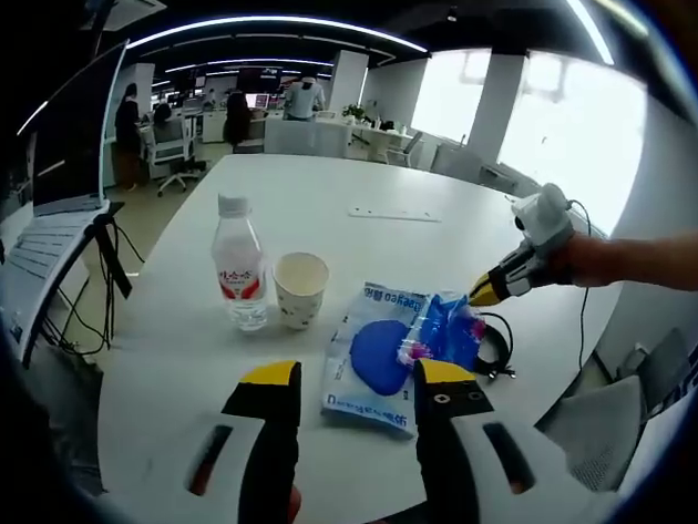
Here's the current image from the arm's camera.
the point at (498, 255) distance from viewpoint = 56.7 cm
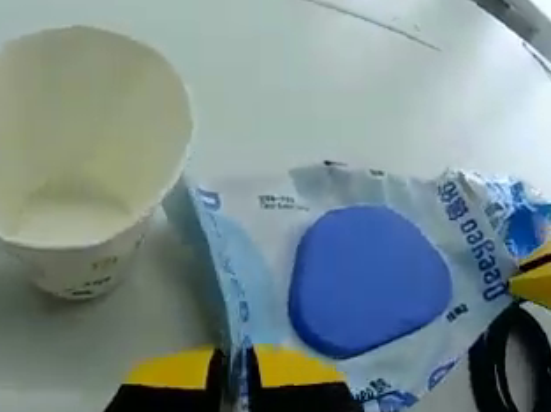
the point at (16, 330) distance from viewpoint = 10.8 cm
